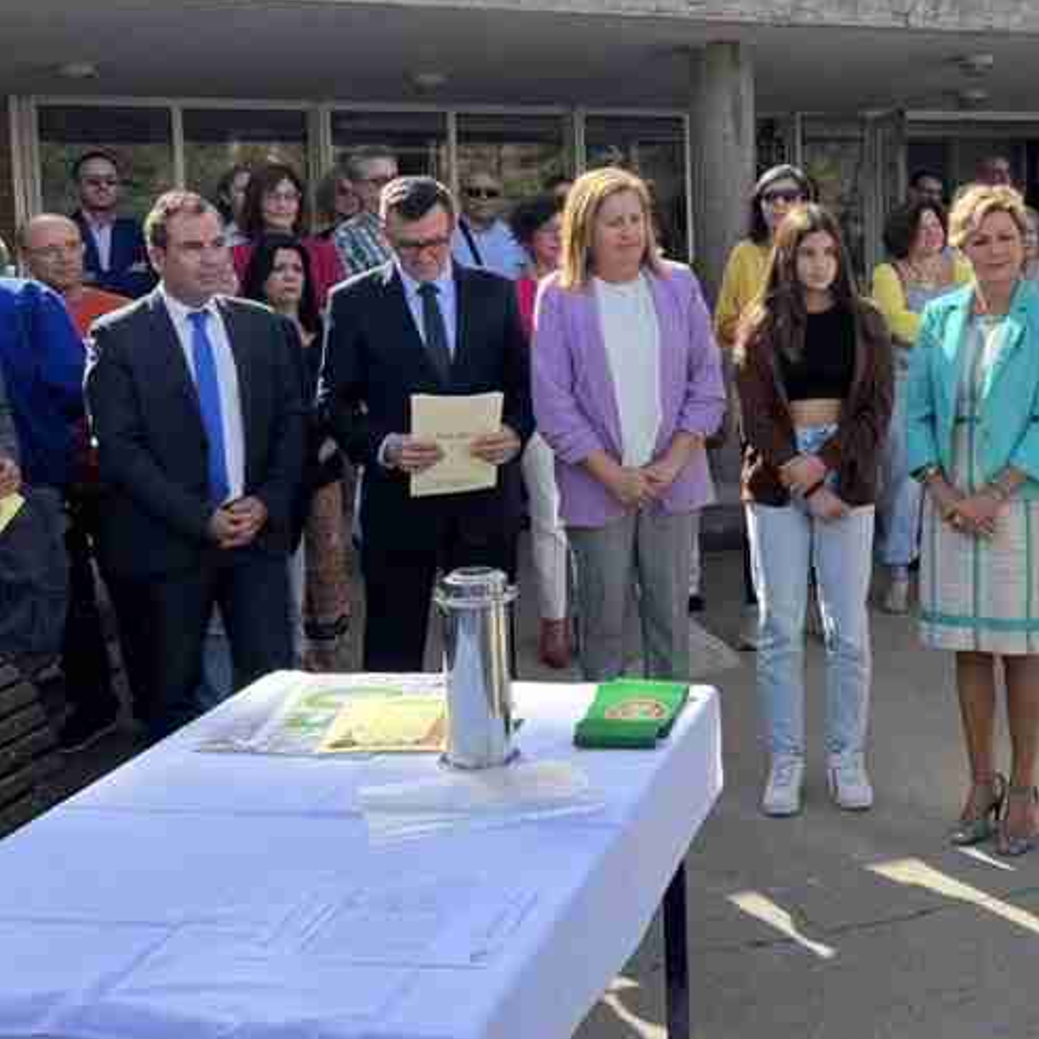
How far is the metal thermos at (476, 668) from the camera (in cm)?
272.5
